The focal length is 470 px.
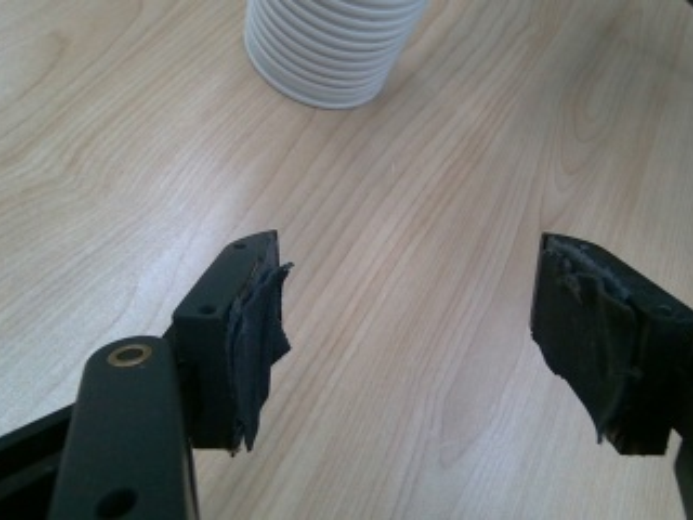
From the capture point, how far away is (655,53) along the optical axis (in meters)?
0.338

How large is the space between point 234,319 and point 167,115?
0.150 m

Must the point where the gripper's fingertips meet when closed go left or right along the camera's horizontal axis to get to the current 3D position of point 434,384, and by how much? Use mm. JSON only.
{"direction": "right", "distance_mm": 22}

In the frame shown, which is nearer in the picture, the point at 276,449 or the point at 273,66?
the point at 276,449

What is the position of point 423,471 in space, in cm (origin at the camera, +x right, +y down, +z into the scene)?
(2.8, 7.7, 17.1)

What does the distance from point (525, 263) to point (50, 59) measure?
223mm

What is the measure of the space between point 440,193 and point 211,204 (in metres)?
0.106

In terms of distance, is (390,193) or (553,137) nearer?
(390,193)

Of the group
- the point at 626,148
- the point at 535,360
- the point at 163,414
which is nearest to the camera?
the point at 163,414

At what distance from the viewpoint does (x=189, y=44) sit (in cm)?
21.4

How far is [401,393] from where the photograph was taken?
180 mm

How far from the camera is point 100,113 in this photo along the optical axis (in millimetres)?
188

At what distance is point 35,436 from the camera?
64mm

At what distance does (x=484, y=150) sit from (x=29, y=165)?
0.201 metres

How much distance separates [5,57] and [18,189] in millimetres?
59

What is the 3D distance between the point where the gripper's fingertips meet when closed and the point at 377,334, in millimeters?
77

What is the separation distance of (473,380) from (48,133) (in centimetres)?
19.1

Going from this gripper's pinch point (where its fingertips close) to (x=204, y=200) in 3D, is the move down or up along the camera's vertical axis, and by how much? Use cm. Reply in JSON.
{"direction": "up", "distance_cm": 3.1}

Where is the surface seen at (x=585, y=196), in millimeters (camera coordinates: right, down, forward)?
(132, -35, 255)

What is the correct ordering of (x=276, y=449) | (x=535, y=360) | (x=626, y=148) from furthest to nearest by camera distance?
(x=626, y=148), (x=535, y=360), (x=276, y=449)

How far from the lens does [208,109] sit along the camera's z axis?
0.204 m

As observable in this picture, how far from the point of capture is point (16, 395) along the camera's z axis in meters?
0.144

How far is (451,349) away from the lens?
194 millimetres

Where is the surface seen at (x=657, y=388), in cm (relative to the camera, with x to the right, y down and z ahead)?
(4.8, 2.0, 7.1)

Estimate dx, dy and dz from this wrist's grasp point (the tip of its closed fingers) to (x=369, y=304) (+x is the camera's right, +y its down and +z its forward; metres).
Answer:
(-0.004, 0.011, 0.078)

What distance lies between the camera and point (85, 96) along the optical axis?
18.9 cm

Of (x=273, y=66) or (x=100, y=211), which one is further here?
(x=273, y=66)
